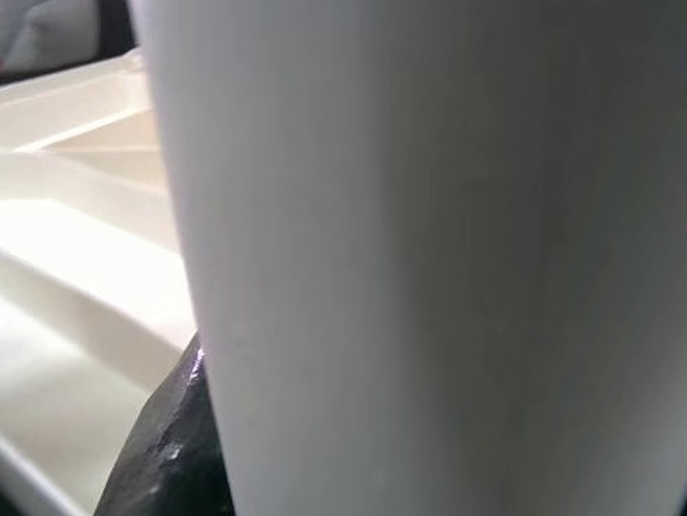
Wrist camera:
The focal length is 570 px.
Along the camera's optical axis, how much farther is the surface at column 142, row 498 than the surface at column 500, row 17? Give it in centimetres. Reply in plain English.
The range offset of the surface at column 142, row 498 beyond the surface at column 500, row 17 is 2.2 cm.
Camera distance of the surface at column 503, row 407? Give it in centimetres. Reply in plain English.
The surface at column 503, row 407 sits 5.1 cm from the camera.
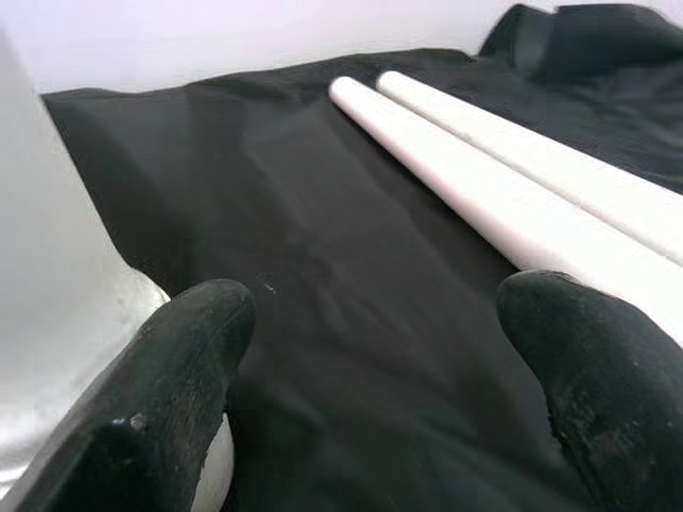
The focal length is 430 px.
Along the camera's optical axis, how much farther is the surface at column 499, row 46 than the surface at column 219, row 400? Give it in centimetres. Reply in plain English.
The range offset of the surface at column 499, row 46 beyond the surface at column 219, row 400 is 40.3 cm.
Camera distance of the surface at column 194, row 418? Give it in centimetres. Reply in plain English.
The surface at column 194, row 418 sits 6.8 cm from the camera.
